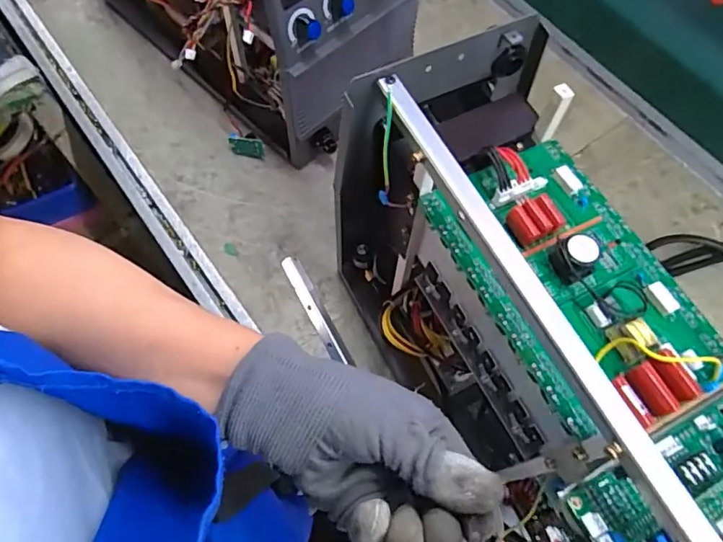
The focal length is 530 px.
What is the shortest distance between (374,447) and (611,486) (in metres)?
0.177

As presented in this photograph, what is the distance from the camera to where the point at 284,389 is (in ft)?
0.858

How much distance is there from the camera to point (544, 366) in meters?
0.353

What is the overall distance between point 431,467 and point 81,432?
6.47 inches

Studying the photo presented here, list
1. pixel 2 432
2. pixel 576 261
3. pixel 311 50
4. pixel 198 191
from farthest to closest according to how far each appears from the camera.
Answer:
1. pixel 198 191
2. pixel 311 50
3. pixel 576 261
4. pixel 2 432

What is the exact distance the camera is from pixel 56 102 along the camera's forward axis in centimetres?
76.3

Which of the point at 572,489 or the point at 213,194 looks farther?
the point at 213,194

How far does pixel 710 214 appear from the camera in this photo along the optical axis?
0.696 m

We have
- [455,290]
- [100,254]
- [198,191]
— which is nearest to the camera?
[100,254]

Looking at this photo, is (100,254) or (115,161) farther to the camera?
(115,161)

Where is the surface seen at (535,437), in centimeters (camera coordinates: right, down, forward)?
(13.9, 13.3, 42.0)

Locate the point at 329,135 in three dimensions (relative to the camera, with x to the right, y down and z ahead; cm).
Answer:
(-4.1, -17.4, 67.8)

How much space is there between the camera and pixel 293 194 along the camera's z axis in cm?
69.5

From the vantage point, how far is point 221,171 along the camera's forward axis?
70.8 cm

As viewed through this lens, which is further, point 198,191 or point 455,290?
point 198,191

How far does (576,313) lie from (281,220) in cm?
41.3

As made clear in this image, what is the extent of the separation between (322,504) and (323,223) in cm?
44.1

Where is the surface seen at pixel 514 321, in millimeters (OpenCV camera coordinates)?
(106, 35, 366)

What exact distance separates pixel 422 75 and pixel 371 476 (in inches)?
11.88

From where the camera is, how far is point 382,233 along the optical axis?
57.9 cm

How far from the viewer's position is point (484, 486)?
0.763 ft

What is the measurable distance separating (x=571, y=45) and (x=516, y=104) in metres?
0.444

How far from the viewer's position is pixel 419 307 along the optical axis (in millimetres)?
534
